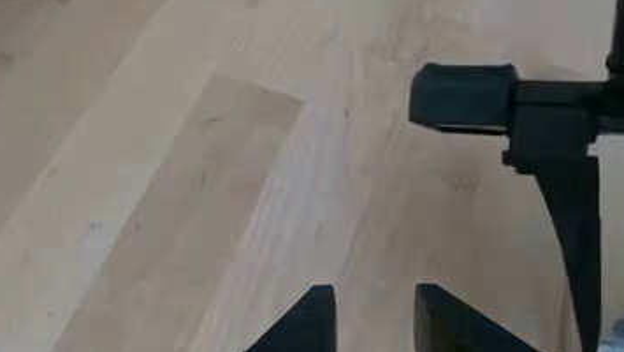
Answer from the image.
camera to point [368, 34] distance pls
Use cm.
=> Around 31.8 cm.
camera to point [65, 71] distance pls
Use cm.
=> Around 28.6 cm.
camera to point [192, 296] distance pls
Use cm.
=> Around 22.8 cm.
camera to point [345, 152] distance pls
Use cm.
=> Around 27.3 cm.
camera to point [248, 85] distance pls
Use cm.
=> Around 29.1 cm.
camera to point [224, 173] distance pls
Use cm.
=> Around 26.1 cm.
